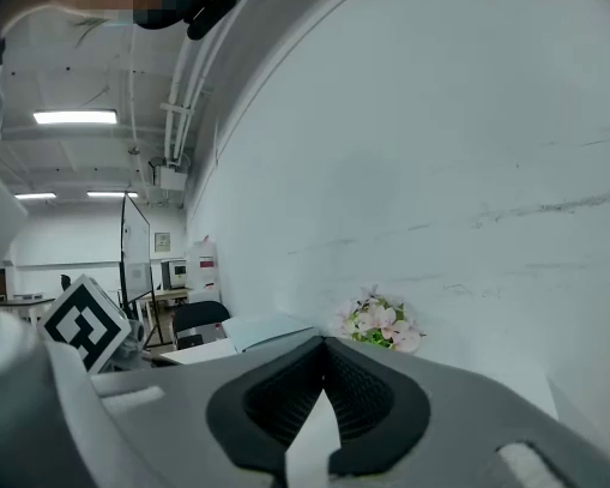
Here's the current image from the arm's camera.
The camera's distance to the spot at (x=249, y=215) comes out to 98.7 cm.
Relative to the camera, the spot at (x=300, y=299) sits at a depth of 64.3 cm.
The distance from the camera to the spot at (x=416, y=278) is 32.9 cm.
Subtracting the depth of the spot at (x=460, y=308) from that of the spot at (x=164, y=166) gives 236.6 cm.
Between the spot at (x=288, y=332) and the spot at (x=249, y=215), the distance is 69.4 cm.
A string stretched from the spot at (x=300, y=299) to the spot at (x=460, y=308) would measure 50.1 cm.
